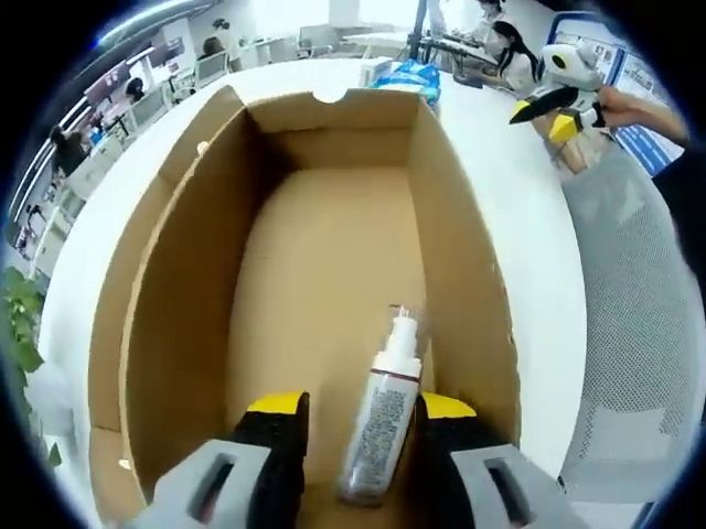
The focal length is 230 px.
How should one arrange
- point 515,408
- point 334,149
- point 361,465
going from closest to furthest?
point 515,408
point 361,465
point 334,149

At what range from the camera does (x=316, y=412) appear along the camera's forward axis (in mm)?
132

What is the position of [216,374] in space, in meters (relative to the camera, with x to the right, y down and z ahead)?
(-0.102, 0.061, 0.130)

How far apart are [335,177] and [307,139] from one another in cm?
5.0

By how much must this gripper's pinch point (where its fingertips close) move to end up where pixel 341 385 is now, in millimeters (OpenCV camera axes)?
(-11, 13, 16)

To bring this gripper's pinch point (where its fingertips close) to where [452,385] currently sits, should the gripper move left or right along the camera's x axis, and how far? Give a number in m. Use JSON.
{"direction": "right", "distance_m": 0.052}

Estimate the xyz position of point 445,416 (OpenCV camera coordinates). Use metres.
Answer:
(0.034, 0.054, 0.081)

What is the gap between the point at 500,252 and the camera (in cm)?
18.4

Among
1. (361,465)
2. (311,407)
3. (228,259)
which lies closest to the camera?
(361,465)

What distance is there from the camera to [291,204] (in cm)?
19.7

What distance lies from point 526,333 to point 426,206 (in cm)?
13.2

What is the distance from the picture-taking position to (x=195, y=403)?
4.06 inches

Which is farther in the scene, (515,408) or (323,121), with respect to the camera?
(323,121)

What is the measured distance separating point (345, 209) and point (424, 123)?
9.9 cm

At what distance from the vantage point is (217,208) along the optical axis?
13.6cm

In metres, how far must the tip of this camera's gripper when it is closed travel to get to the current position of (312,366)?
0.037

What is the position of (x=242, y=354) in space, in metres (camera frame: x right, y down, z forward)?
(-0.087, 0.048, 0.145)

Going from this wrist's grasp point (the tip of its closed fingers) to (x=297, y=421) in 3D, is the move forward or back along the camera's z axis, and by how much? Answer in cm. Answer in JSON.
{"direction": "back", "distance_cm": 4.5}

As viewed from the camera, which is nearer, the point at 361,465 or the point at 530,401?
the point at 361,465

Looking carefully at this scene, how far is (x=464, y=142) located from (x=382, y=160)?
6.02 inches

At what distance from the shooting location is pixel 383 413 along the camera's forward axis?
9.5cm

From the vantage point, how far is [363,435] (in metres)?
0.089

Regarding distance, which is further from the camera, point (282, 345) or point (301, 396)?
point (282, 345)

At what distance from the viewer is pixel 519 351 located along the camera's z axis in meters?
0.150

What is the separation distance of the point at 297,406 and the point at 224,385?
8.7 centimetres

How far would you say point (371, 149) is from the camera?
0.192 meters

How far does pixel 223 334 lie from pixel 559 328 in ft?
0.934
